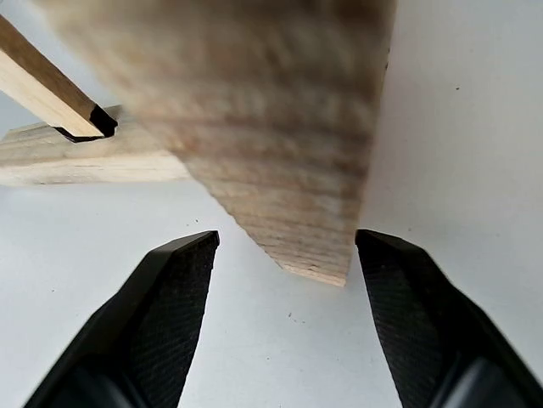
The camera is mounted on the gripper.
What is the distance between the camera and pixel (314, 374)? Answer in a sentence.
In camera coordinates, pixel (314, 374) has a depth of 9.0 centimeters.
what depth is pixel (167, 285) at
Answer in a sentence.
Pixel (167, 285) has a depth from the camera of 6.2 centimeters.
Can you tell how far pixel (335, 370) is from the camera? Answer in a sentence.
Seen from the camera, pixel (335, 370) lies at a depth of 8.9 centimeters.
